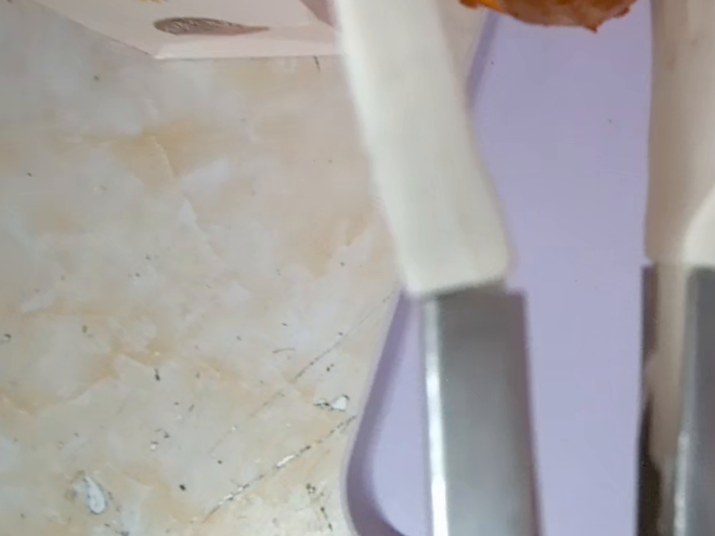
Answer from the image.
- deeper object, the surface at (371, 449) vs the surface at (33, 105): The surface at (33, 105).
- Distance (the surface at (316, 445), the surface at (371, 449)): 0.026 metres.
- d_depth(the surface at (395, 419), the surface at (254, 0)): 0.047 metres.
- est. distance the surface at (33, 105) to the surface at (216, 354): 0.156 metres.
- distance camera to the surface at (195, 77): 0.392 metres.
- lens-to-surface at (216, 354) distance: 0.379 metres.
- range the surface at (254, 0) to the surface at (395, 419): 0.174 metres.
